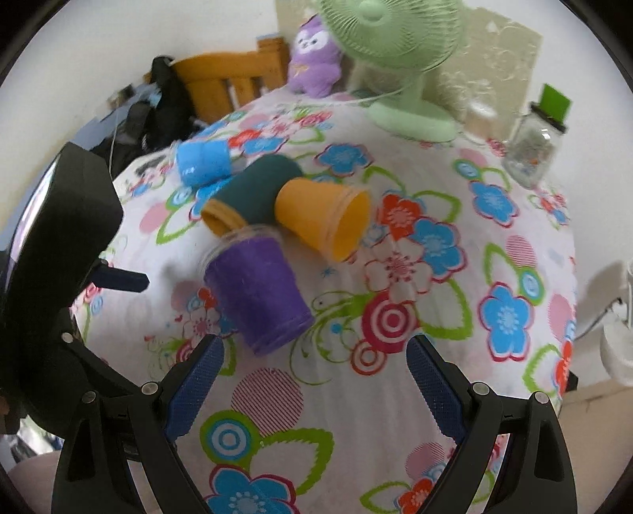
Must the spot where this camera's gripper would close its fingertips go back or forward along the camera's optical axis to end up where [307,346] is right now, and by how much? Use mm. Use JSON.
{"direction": "forward", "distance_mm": 67}

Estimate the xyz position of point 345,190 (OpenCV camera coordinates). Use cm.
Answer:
(2.4, -6.2, 18.3)

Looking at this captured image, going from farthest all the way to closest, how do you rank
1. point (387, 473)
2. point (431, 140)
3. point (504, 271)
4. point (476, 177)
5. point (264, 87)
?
point (264, 87) → point (431, 140) → point (476, 177) → point (504, 271) → point (387, 473)

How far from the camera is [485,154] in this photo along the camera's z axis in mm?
319

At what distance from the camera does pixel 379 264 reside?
22.8 cm

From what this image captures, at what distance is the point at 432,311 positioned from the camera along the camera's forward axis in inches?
7.90

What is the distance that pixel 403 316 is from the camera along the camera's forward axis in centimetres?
20.1

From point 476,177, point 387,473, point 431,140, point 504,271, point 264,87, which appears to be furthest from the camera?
point 264,87

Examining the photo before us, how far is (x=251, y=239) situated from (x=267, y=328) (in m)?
0.063

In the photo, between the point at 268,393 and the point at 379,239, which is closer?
the point at 268,393

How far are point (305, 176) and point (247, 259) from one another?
0.601 ft

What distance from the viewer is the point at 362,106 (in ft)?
1.336

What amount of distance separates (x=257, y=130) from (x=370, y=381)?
0.424m

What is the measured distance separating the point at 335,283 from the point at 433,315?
3.75 inches

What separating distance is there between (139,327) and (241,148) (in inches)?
12.06

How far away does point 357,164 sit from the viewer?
0.306 m

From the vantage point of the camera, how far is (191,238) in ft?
0.869

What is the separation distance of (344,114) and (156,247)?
388mm

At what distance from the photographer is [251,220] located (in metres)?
0.215

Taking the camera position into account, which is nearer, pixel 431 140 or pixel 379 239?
pixel 379 239

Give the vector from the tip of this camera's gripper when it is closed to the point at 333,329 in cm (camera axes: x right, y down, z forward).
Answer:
(1.5, 1.4, 7.2)

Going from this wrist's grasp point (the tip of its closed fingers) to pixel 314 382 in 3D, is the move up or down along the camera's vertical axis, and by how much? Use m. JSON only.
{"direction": "down", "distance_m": 0.054}

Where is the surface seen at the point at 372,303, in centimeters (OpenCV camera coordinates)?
(5.1, 2.9, 21.0)

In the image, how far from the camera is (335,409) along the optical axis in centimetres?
16.9

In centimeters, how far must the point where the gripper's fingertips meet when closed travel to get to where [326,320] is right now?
7.7

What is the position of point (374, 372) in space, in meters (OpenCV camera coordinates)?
(0.048, 0.082, 0.181)
